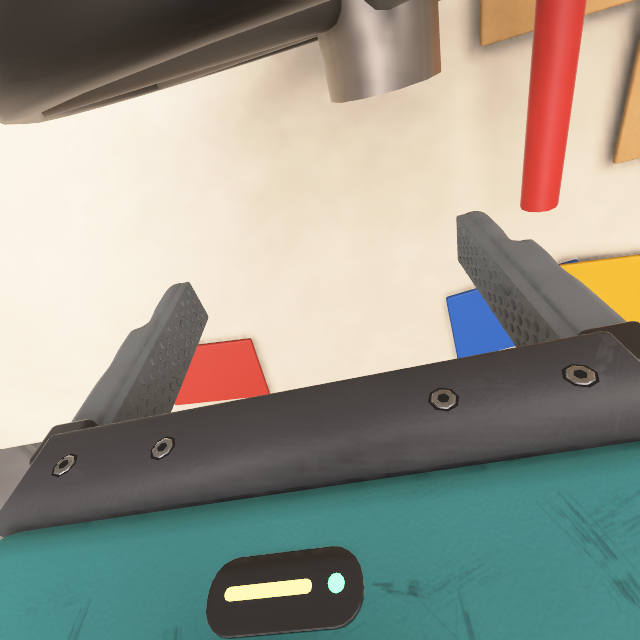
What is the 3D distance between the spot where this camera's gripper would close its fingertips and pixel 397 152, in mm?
209

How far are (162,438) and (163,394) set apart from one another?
56mm

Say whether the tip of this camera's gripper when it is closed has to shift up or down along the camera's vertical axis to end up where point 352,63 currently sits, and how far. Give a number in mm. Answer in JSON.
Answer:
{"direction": "up", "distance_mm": 68}

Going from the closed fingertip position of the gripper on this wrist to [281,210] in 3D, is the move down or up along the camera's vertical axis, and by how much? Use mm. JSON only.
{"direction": "up", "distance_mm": 82}

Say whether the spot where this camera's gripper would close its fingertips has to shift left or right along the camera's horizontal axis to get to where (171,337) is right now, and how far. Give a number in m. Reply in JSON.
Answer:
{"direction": "left", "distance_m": 0.055}

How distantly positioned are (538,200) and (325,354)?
0.920 ft

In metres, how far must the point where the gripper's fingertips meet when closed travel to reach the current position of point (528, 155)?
0.165

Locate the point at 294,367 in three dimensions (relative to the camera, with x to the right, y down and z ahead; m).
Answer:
(-0.033, 0.061, 0.460)

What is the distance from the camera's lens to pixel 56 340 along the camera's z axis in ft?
1.411

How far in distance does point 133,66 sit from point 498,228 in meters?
0.112

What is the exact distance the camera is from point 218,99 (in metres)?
0.284

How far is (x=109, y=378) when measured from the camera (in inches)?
4.33

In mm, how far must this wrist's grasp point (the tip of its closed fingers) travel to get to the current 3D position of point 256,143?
205

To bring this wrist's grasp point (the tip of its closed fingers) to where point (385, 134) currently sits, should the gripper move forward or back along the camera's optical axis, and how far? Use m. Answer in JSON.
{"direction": "forward", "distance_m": 0.148}

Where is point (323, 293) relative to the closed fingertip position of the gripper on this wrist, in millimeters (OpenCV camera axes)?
(3, -8, 242)

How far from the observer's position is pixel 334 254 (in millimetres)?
365

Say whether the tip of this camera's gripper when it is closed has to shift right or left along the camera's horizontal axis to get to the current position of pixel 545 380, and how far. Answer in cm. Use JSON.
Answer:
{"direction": "right", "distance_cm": 3.5}

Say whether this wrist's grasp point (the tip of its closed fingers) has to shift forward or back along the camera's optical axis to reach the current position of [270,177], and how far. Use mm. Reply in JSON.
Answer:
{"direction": "forward", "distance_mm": 168}

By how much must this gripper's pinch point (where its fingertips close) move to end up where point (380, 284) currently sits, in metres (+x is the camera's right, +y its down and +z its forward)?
(0.064, -0.017, 0.235)

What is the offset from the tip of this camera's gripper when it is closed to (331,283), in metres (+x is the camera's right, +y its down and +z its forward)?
(0.012, -0.018, 0.234)
